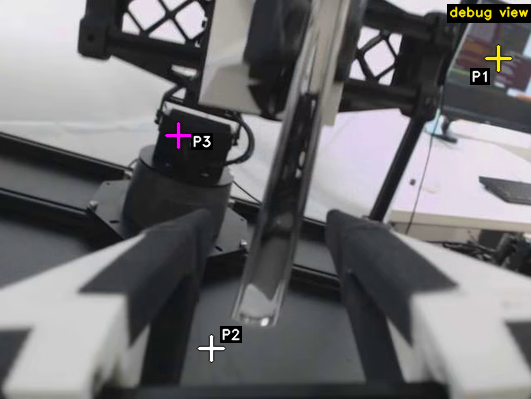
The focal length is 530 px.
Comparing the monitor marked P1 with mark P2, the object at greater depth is the monitor marked P1.
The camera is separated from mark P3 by 21.5 in.
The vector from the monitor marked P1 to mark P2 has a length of 51.3 in.
